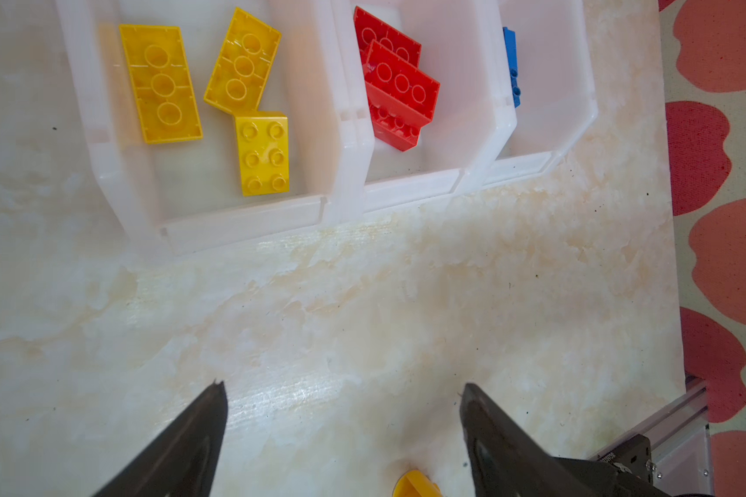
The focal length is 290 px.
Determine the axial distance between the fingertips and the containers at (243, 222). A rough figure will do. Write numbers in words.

Four inches

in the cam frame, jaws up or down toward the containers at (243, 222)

Up

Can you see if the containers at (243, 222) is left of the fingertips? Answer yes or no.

Yes

